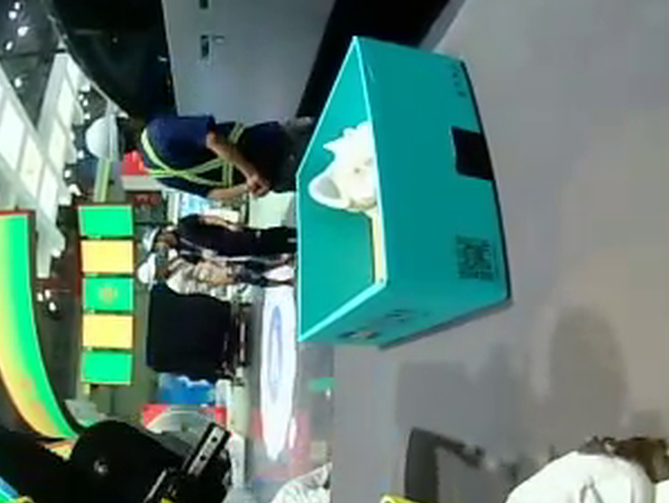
Identify whichever of point (306, 61) and point (349, 135) lies farther from the camera.
Answer:
point (306, 61)
How much distance separates the camera from point (463, 463)? I need it in inches. Number only.
Answer:
19.2
Which is the more distant of point (7, 165) and point (486, 355)?
Answer:
point (7, 165)
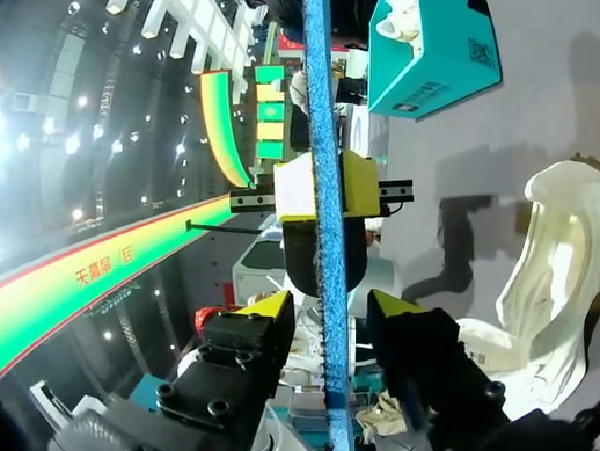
Identify whichever of point (373, 24) and point (199, 253) lies farther from the camera.
Answer:
point (199, 253)
How much distance separates the camera from point (433, 328)? I need it in inches. Number only.
Answer:
2.8
Which is the more distant of point (133, 93) and point (489, 281)?
Answer:
point (133, 93)
